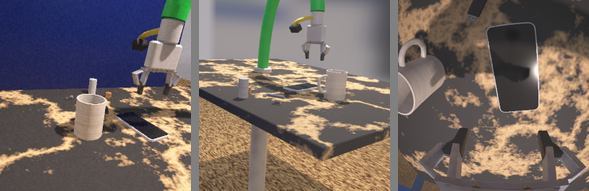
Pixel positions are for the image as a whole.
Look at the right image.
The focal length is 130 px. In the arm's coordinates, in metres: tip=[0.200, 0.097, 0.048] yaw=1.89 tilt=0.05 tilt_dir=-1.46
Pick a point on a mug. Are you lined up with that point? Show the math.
Mug: at (417, 77)
Spot straight below the gripper: (507, 91)
Error right in the image ≈ -0.119 m
Error up in the image ≈ 0.051 m
Image right, in the arm's axes = (cos(yaw), sin(yaw)) = (cos(1.89), sin(1.89)) = (-0.314, 0.949)
Image up, in the arm's axes = (-sin(yaw), cos(yaw)) = (-0.949, -0.314)
Move = error right * image right + error up * image up = -0.119 * (-0.314, 0.949) + 0.051 * (-0.949, -0.314) = (-0.011, -0.129) m
New position = tip + move = (0.200, 0.097) + (-0.011, -0.129) = (0.189, -0.032) m
Distance to move = sqrt((-0.011)^2 + (-0.129)^2) = 0.129 m
Lined up (within 0.02 m)? 0.129 >= 0.02, so no
